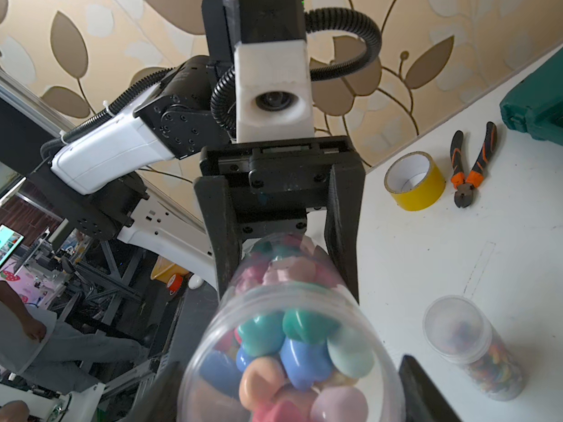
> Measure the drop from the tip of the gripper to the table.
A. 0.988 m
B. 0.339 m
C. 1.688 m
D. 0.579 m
B. 0.339 m
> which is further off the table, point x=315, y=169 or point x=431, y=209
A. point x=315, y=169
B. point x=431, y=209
A. point x=315, y=169
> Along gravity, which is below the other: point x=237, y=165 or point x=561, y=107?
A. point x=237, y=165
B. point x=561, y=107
B. point x=561, y=107
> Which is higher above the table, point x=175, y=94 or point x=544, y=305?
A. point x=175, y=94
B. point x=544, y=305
A. point x=175, y=94
